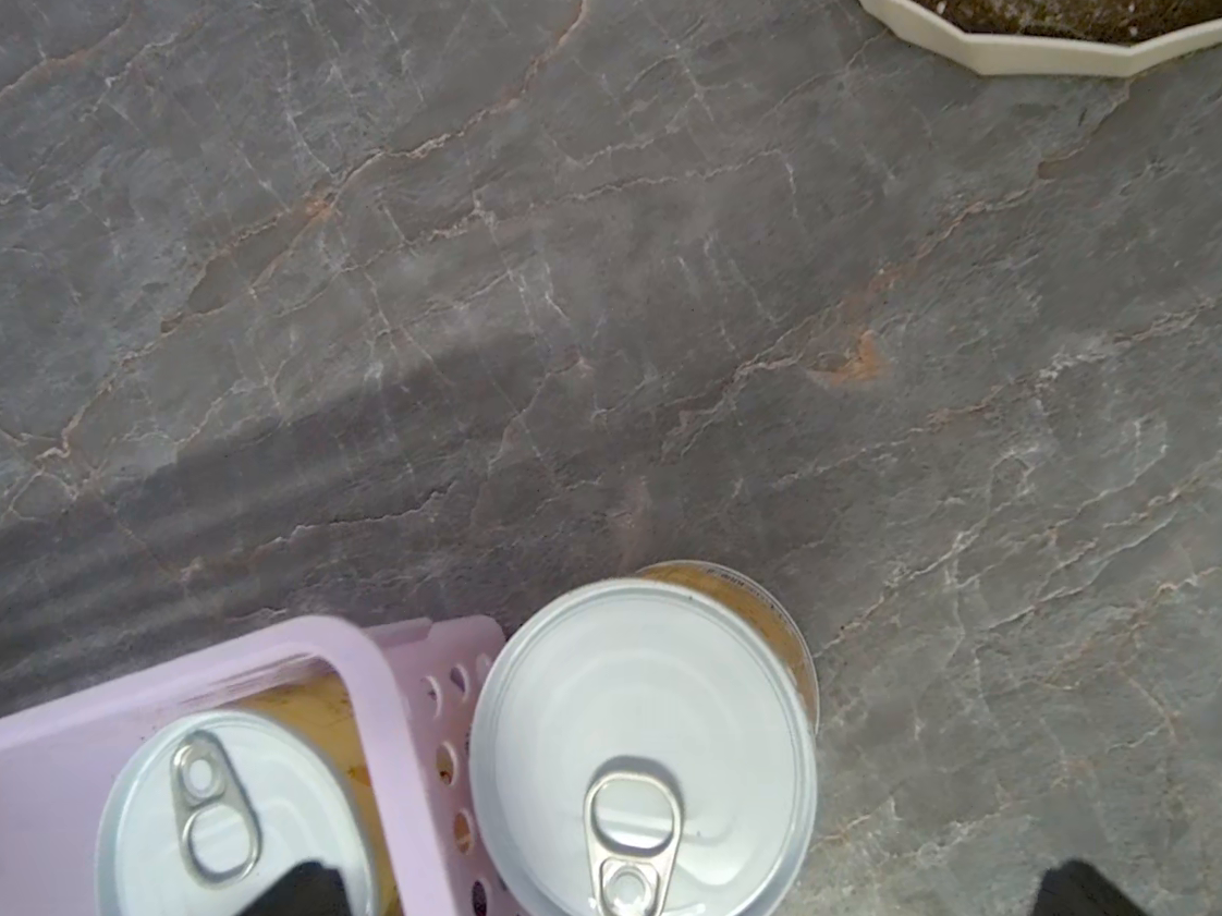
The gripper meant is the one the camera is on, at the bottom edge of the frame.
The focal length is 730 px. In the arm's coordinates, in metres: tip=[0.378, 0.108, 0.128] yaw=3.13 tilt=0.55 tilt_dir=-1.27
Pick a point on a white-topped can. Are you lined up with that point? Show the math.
White-topped can: at (645, 717)
Spot straight below the gripper: (736, 777)
Gap right in the image ~ -0.019 m
Gap up in the image ~ 0.011 m
Image right, in the arm's axes = (cos(yaw), sin(yaw)) = (cos(3.13), sin(3.13)) = (-1.000, 0.012)
Image up, in the arm's axes = (-sin(yaw), cos(yaw)) = (-0.012, -1.000)
Move = gap right * image right + gap up * image up = -0.019 * (-1.000, 0.012) + 0.011 * (-0.012, -1.000) = (0.019, -0.011) m
Goal = tip + move = (0.378, 0.108) + (0.019, -0.011) = (0.397, 0.097) m
Distance to move = sqrt(0.019**2 + (-0.011)**2) = 0.022 m
Lined up (within 0.02 m)? 0.022 >= 0.02, so no
